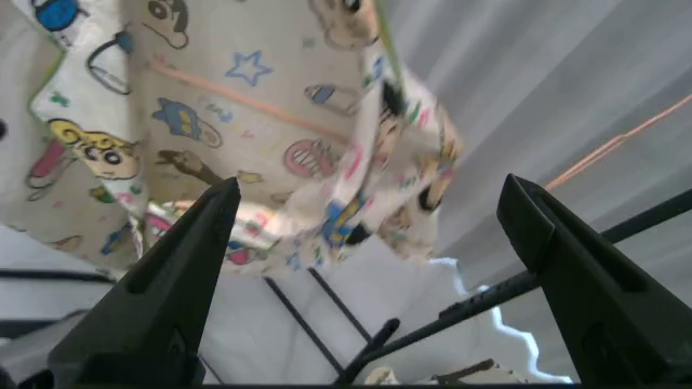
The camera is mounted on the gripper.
In camera coordinates, the spot at <626, 72> has a depth of 819 millimeters.
The spot at <611, 187> and the spot at <457, 91> differ in depth, and the closer of them is the spot at <611, 187>.
The Euclidean distance from the spot at <417, 21> to the spot at <522, 340> measures 1216 millimeters.
